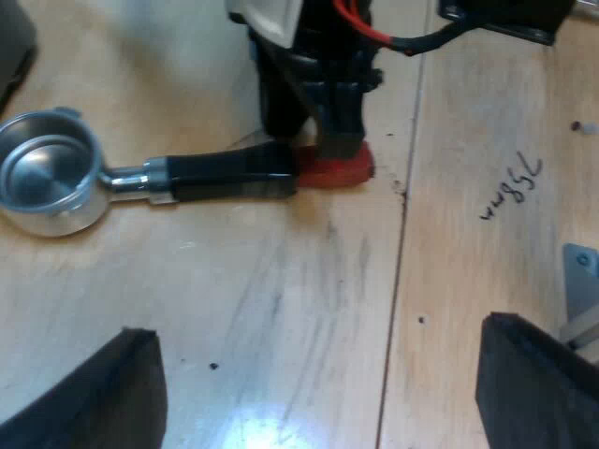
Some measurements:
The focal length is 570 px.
Relative to the camera, point (498,200) sits at a depth of 36.2 centimeters.
As far as I can tell, point (111,38) is 38.0 centimeters from the camera.
The distance from the camera to point (47,158) is 30.8 centimeters.
How much farther point (474,328) is than point (551,414) from the camera: 22.8 centimeters.
Relative to point (285,325), point (162,49) is further back by 8.0 centimeters.
